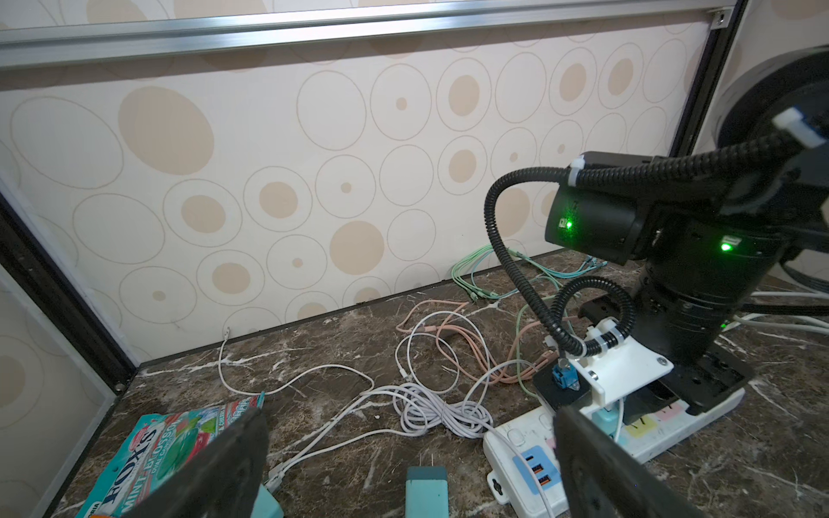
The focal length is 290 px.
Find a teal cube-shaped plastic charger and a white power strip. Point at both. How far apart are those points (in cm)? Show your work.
Teal cube-shaped plastic charger: at (427, 488), depth: about 28.1 cm
White power strip: at (646, 437), depth: about 29.9 cm
Offset in the image plane: about 23.0 cm
Depth offset = 29.9 - 28.1 = 1.8 cm
Total distance = sqrt(offset in the image plane^2 + depth offset^2) = sqrt(23.0^2 + 1.8^2) = 23.1 cm
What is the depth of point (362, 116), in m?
0.464
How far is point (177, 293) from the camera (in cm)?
49.1
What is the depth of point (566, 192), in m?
0.218
